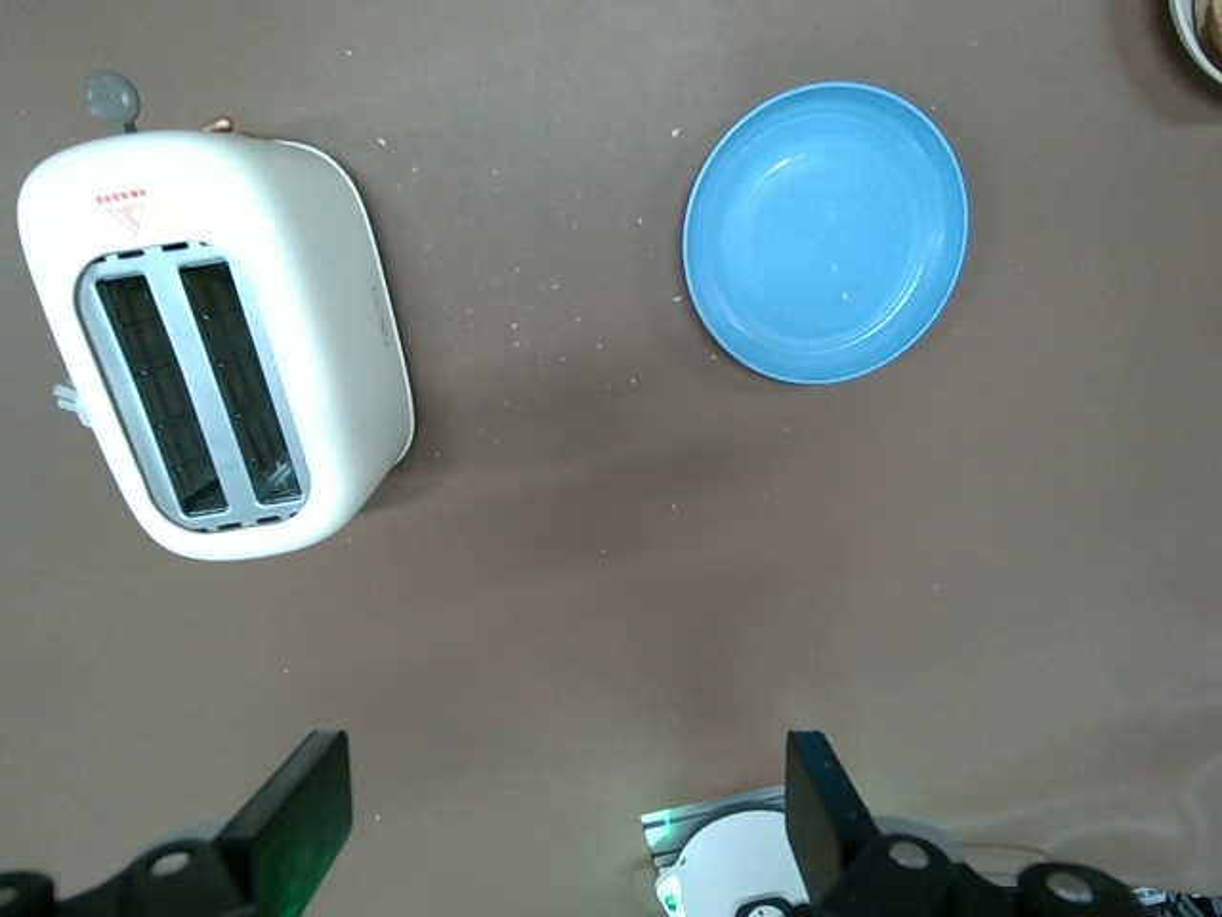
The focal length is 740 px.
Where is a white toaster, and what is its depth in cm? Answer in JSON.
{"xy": [205, 266], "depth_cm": 37.3}
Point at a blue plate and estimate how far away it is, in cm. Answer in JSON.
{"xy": [825, 230], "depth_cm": 52.0}
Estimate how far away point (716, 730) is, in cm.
66.7
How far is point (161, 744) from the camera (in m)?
0.640
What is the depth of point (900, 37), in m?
0.486
